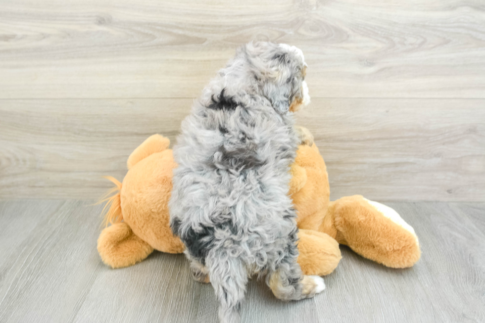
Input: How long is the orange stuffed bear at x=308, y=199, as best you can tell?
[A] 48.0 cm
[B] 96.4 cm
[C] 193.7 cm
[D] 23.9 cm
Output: [A] 48.0 cm
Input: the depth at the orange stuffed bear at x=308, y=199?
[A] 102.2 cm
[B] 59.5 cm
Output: [B] 59.5 cm
